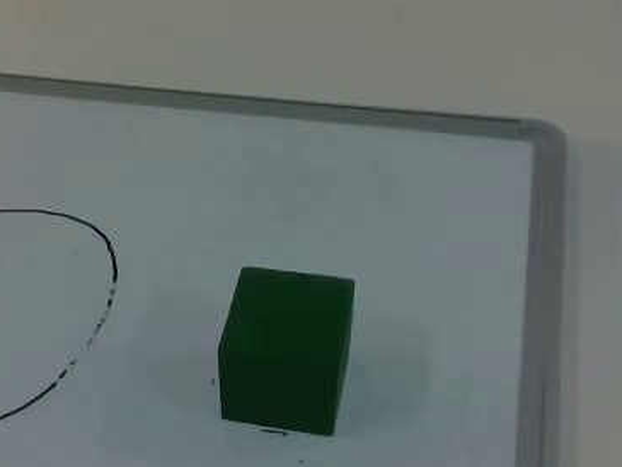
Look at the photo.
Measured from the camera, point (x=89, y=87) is 616 millimeters away.
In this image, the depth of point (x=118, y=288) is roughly 500 millimeters.
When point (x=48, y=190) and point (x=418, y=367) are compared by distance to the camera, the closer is point (x=418, y=367).
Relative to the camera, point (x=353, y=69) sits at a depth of 633 millimeters.
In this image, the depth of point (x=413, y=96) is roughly 613 millimeters.
